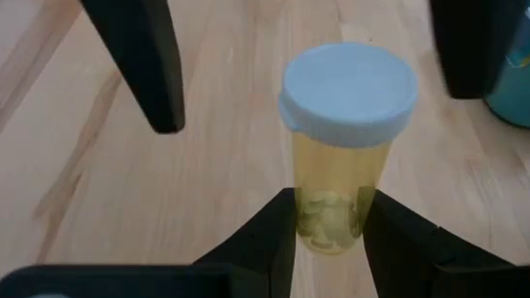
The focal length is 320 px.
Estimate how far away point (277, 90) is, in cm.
26.8
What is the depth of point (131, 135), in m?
0.202
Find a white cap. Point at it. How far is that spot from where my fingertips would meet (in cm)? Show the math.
Where the fingertips would meet: pixel (327, 199), depth ≈ 10.9 cm
White cap: pixel (349, 87), depth ≈ 5.9 cm
Ahead = object depth − fingertip depth = 5.9 − 10.9 = -5.0 cm
Right of the fingertips ≈ -0.1 cm
Down from the fingertips ≈ -2.9 cm
Straight-line distance = √(ahead² + right² + down²) = √((-5.0)² + (-0.1)² + (-2.9)²) = 5.8 cm
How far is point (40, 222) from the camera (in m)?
0.160
